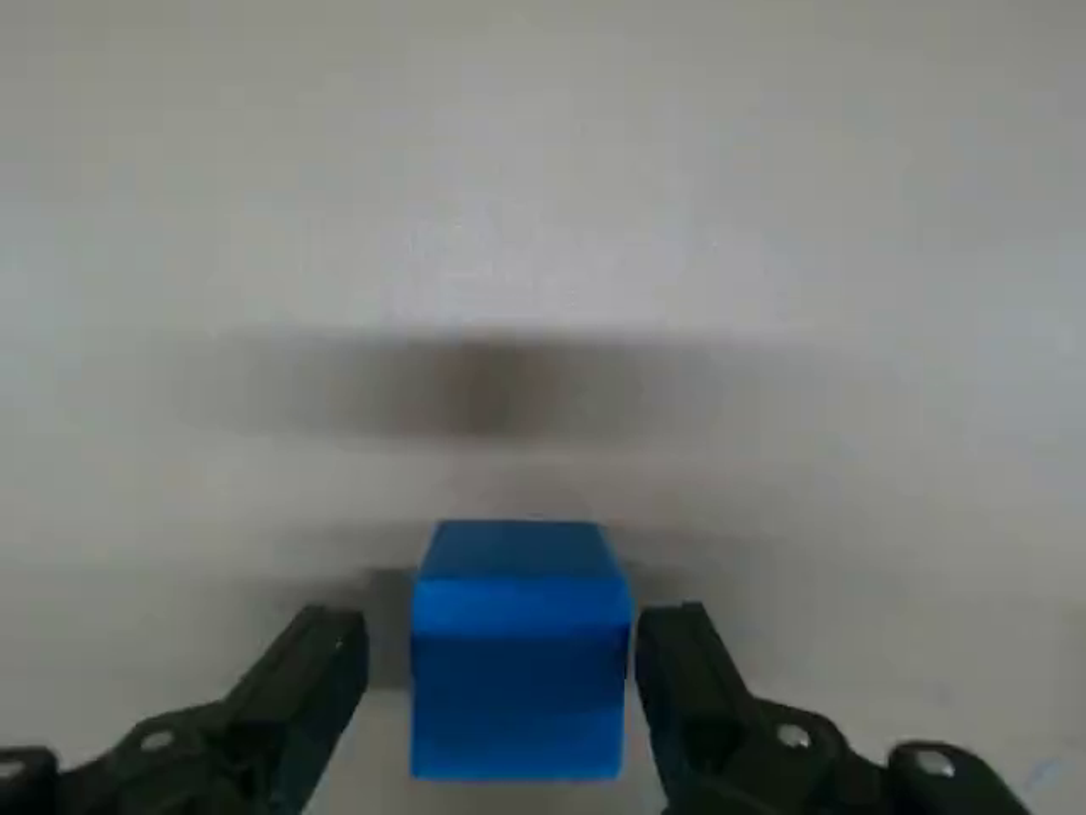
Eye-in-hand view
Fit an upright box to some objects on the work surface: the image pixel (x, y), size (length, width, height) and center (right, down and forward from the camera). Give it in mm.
- blue cube: [521, 630], [49, 47, 50], [-6, 58, 170] mm

